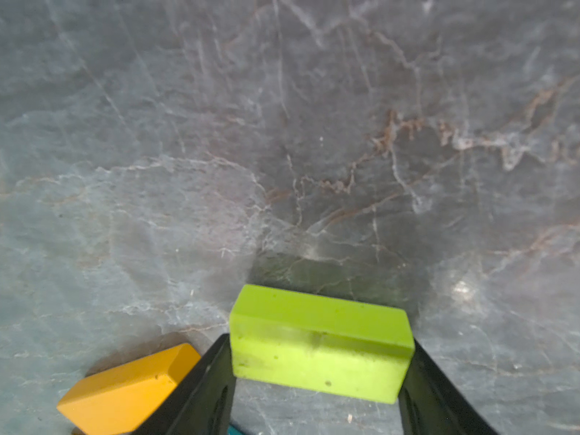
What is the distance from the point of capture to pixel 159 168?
85 mm

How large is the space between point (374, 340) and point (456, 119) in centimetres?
6.4

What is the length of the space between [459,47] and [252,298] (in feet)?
0.288

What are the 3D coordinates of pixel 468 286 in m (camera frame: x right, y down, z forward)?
(0.059, 0.021, 0.074)

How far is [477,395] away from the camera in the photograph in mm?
92

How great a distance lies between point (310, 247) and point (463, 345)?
0.216 ft

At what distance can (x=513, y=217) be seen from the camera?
0.063 metres

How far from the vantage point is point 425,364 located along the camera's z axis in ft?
0.240

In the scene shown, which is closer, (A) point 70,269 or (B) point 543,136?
(B) point 543,136

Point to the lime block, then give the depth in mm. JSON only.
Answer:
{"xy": [319, 357], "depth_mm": 80}

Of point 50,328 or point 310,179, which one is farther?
point 50,328

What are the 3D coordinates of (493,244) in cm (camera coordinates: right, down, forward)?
(6.1, 0.8, 6.7)

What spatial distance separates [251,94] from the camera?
0.068 metres

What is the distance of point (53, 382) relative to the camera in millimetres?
166

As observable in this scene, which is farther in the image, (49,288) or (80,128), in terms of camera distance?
(49,288)

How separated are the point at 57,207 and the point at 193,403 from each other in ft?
0.285

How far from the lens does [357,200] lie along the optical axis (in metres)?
0.072

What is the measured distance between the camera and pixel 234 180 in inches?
3.14
